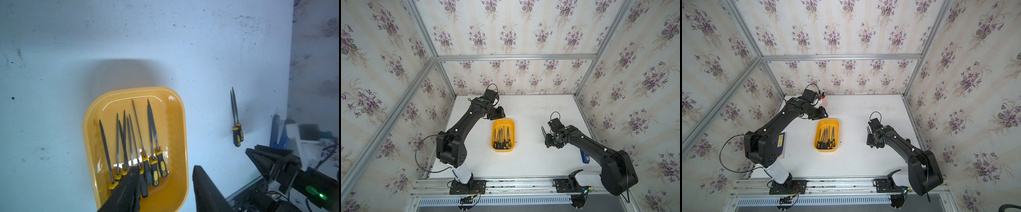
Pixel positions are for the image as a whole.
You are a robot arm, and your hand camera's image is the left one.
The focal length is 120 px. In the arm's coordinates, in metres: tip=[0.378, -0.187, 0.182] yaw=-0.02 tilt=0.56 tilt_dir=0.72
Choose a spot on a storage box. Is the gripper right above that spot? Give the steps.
Storage box: pixel (177, 128)
Going straight down, the gripper lands at: (133, 121)
Offset right in the image ≈ 0.084 m
Offset up in the image ≈ -0.014 m
Image right, in the arm's axes = (cos(yaw), sin(yaw)) = (cos(-0.02), sin(-0.02)) = (1.000, -0.020)
Image up, in the arm's axes = (-sin(yaw), cos(yaw)) = (0.020, 1.000)
Move = offset right × image right + offset up × image up = 0.084 × (1.000, -0.020) + (-0.014) × (0.020, 1.000) = (0.084, -0.016) m
Target = tip + move = (0.378, -0.187) + (0.084, -0.016) = (0.462, -0.203) m
Distance to move = √(0.084² + (-0.016)²) = 0.086 m
Lined up (within 0.02 m)? 0.086 ≥ 0.02, so no
